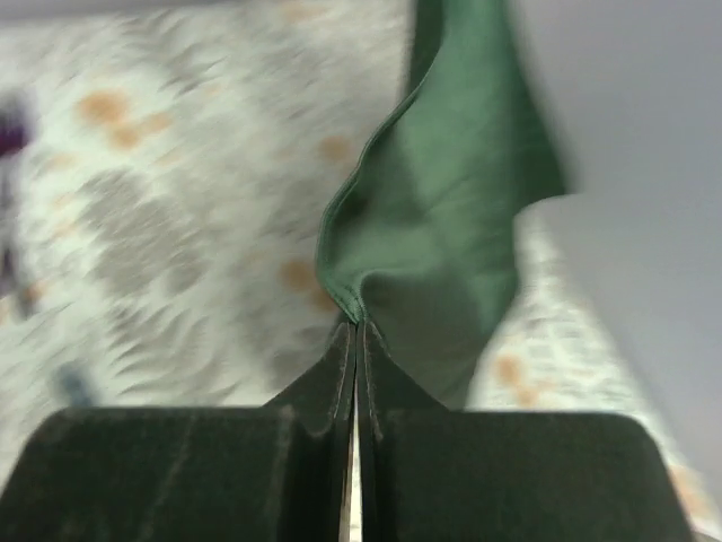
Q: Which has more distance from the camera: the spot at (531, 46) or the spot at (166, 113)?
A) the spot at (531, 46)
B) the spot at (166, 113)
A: A)
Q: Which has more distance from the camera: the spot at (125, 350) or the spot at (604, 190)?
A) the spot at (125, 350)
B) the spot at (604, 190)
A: B)
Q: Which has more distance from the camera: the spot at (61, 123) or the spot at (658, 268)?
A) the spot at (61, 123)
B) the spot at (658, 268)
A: B)
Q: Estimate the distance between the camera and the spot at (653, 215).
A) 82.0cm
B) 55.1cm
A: B)
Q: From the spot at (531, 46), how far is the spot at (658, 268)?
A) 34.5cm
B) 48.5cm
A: A)
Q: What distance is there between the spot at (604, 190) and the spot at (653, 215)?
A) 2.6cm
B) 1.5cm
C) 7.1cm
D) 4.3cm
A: C)
